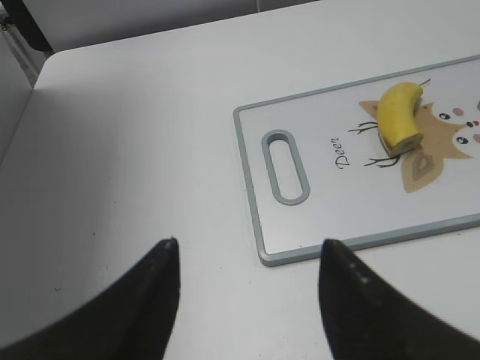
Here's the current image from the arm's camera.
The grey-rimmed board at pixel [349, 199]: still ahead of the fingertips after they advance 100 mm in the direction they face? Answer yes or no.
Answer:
Yes
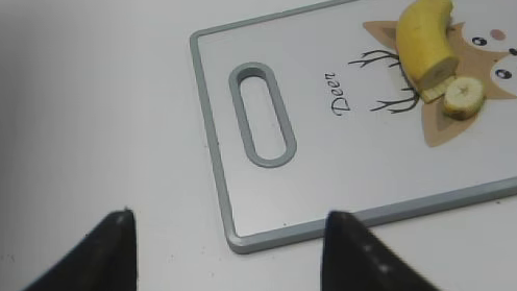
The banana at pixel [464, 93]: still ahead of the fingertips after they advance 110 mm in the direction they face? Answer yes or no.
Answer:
Yes
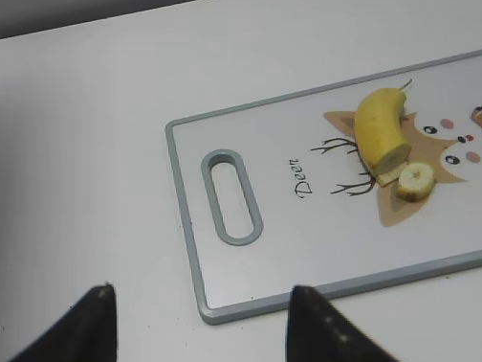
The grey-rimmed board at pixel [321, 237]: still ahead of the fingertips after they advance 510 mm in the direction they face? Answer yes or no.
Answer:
No
